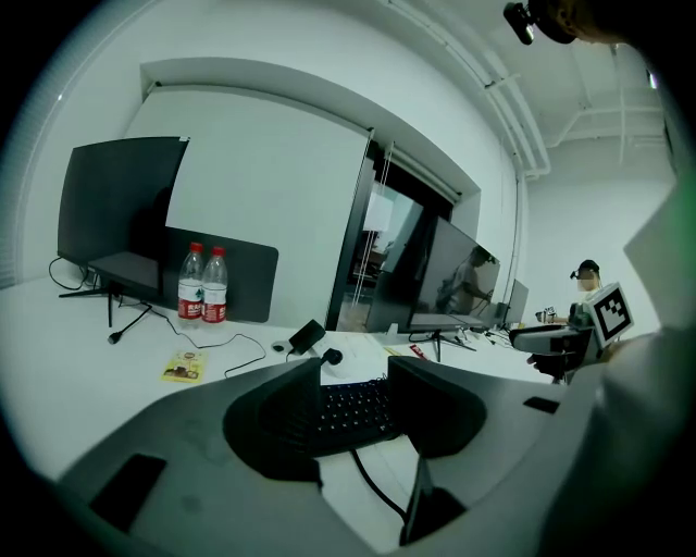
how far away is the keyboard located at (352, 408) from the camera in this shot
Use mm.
about 231 mm

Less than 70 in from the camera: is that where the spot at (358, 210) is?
yep

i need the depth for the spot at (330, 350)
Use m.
about 0.339 m

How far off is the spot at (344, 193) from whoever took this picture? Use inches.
about 27.4 in

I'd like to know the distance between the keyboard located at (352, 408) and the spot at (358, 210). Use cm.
about 81.5 cm

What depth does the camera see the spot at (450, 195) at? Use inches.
about 40.6 in

